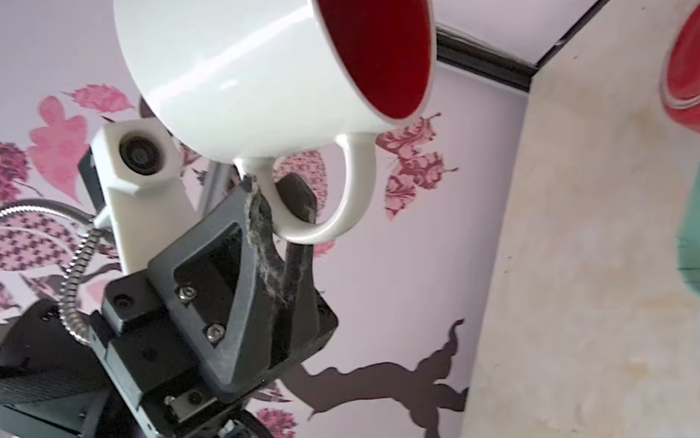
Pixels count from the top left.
Estimate depth: the spot at (220, 116).
=> The depth at the spot at (220, 116) is 17.4 cm.
what is distance of the spot at (259, 39) to the camera
=> The spot at (259, 39) appears at a camera distance of 15.7 cm.
What's the depth of the spot at (256, 254) in this frame?
=> Seen from the camera, the spot at (256, 254) lies at a depth of 19.4 cm.
Between the spot at (260, 154) and the spot at (307, 105), which is further from where the shot was taken?
=> Of the spot at (307, 105) and the spot at (260, 154), the one sitting further away is the spot at (260, 154).
